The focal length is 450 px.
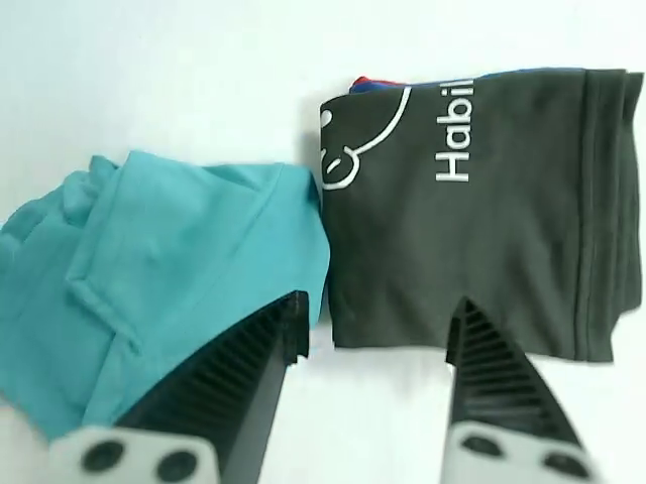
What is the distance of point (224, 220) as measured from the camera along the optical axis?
0.27 meters

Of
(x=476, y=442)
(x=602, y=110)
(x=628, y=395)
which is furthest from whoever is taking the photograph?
(x=628, y=395)

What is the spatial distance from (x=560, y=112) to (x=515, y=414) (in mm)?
206

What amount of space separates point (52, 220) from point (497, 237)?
0.26m

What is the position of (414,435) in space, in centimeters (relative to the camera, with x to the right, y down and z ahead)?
(5.0, 12.1, 28.5)

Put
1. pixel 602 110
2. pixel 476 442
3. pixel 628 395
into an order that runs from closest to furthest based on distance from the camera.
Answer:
pixel 476 442, pixel 602 110, pixel 628 395

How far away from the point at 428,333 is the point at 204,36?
24.1 cm

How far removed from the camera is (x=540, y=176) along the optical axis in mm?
246

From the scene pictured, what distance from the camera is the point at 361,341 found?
250 mm

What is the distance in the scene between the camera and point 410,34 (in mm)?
308

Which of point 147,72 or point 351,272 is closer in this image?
point 351,272

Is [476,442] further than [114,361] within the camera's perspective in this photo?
No

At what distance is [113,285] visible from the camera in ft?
0.89

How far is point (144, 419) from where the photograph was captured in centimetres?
8.3

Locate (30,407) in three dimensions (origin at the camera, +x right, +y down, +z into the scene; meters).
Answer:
(-0.185, 0.101, 0.277)

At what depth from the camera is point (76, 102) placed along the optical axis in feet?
1.00

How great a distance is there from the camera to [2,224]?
0.976ft

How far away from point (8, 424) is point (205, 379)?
0.903ft

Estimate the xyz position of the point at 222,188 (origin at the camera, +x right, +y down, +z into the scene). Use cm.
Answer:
(-6.9, -3.4, 28.2)

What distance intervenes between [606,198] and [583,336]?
0.07 meters

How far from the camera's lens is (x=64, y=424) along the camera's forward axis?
27.4cm

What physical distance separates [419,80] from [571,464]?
0.28 m
